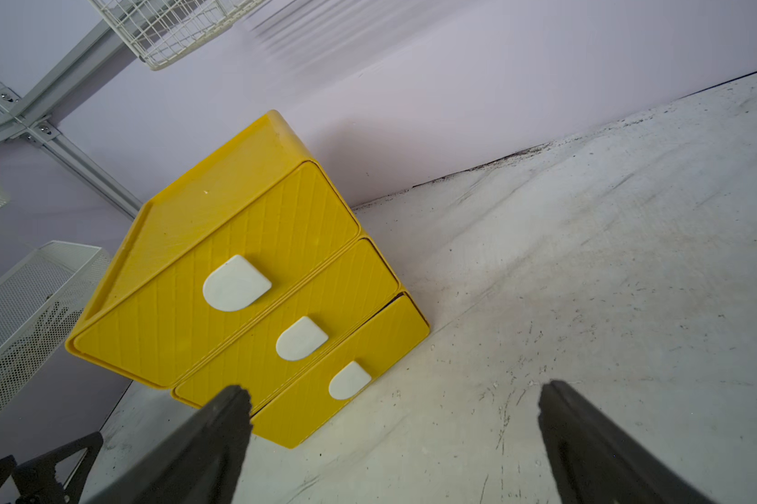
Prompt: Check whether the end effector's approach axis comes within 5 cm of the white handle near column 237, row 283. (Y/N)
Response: N.

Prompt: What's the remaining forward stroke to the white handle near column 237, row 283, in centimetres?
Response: 10.2 cm.

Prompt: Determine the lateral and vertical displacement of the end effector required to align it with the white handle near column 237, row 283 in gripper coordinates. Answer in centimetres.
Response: 10.4 cm left and 3.6 cm down.

